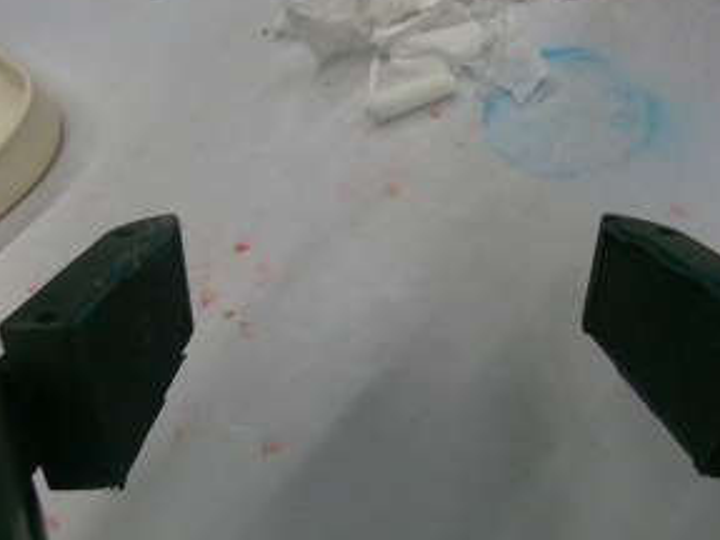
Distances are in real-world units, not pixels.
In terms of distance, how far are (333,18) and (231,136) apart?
0.06 metres

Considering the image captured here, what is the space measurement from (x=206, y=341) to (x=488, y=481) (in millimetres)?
79

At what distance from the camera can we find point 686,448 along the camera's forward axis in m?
0.08

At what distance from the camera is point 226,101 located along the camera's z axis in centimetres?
19.0

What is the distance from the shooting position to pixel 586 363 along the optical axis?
0.12 metres

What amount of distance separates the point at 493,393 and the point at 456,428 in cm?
1.1

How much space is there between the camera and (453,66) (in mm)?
165

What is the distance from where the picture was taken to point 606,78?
153 millimetres

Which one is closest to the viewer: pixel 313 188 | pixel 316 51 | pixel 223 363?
pixel 223 363

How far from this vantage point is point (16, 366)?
6.8 cm

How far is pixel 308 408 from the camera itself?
0.415 ft

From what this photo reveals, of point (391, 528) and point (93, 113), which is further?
point (93, 113)

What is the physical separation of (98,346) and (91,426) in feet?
0.04

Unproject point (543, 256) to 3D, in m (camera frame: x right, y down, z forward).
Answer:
(0.044, -0.003, 0.131)

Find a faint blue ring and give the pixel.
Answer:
(578, 113)

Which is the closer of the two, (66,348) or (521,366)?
(66,348)

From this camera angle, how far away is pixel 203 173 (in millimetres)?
175

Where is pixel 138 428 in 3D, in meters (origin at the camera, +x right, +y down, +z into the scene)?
(-0.034, 0.024, 0.083)
